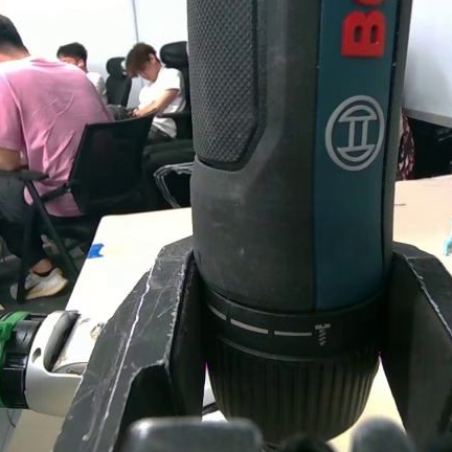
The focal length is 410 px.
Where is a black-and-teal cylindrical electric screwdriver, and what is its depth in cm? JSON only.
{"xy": [297, 37], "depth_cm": 5.7}
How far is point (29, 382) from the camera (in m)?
0.229
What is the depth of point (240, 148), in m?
0.062
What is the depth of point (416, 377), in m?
0.067
